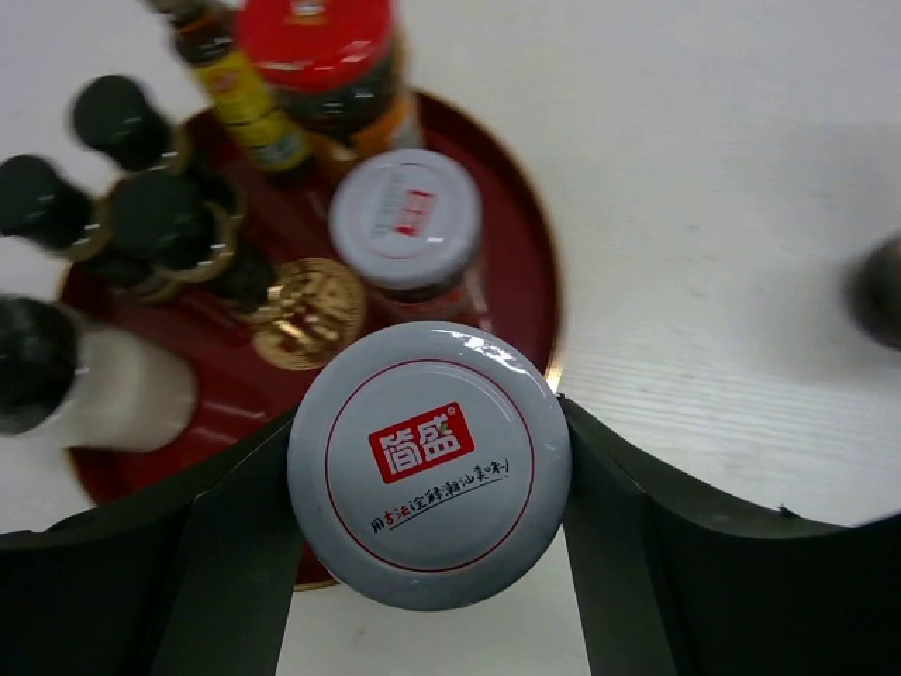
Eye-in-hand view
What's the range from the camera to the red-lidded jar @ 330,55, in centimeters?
20.8
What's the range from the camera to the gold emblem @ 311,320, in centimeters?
32.7
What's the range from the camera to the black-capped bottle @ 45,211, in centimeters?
25.0
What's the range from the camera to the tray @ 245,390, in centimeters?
32.2
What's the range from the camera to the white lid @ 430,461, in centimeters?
11.5
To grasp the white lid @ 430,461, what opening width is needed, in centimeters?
5.9
